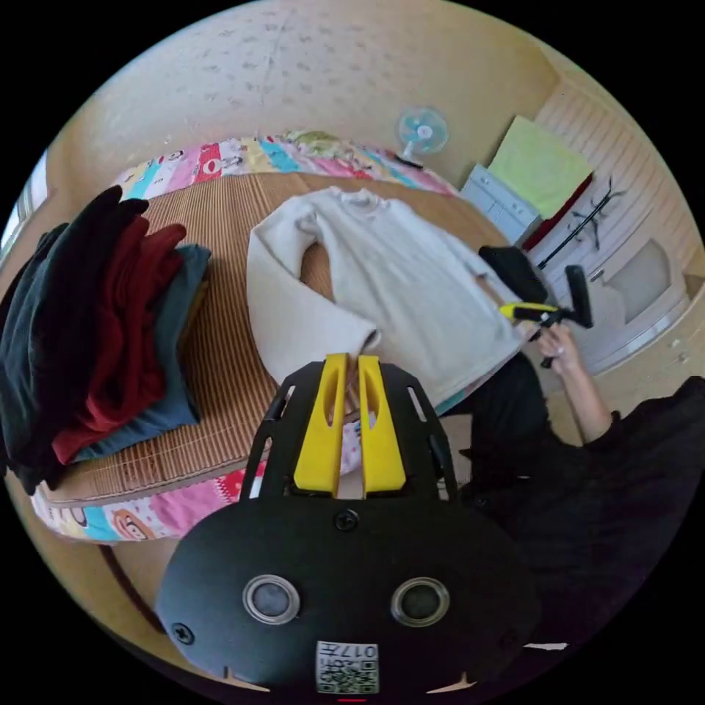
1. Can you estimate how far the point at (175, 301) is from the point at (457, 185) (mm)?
Just about 2669 mm.
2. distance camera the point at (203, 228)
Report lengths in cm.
34.4 cm from the camera.
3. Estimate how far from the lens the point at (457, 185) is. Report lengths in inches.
63.5 in, roughly.
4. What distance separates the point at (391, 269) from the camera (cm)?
44.1 cm, roughly.
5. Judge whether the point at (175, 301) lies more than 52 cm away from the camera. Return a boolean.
False
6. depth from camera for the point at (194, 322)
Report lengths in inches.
10.6 in, roughly.
